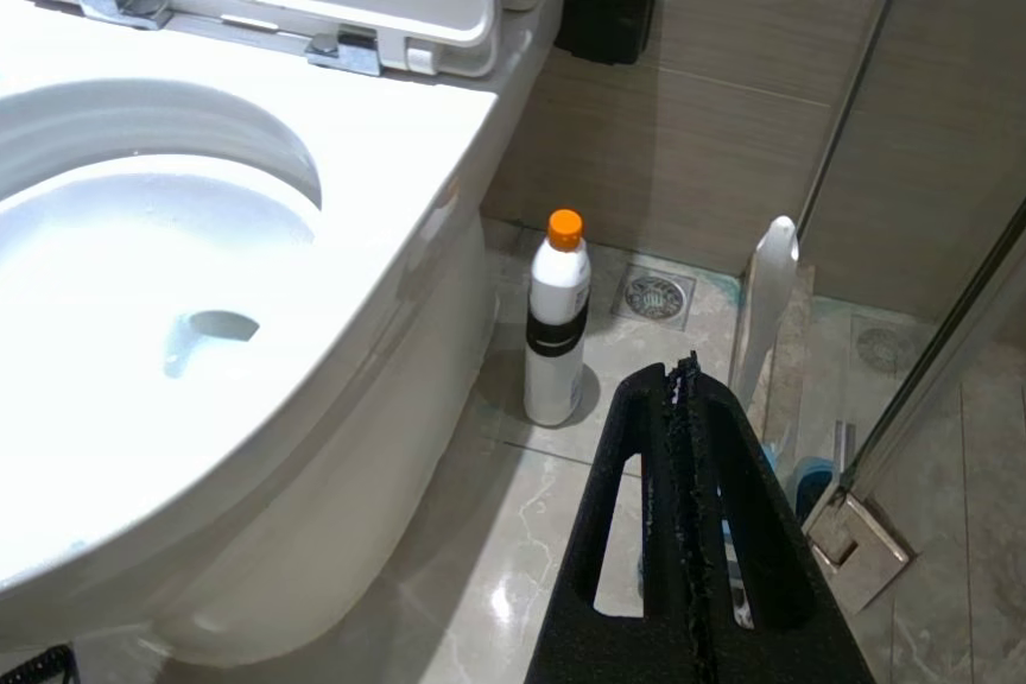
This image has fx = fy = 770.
How much is the width of the cleaner? Roughly is fine.
63 millimeters
I'm trying to tell which is farther from the camera, the cleaner or the toilet brush.
the cleaner
Quick one: depth of the toilet bowl? Roughly is fine.
578 millimeters
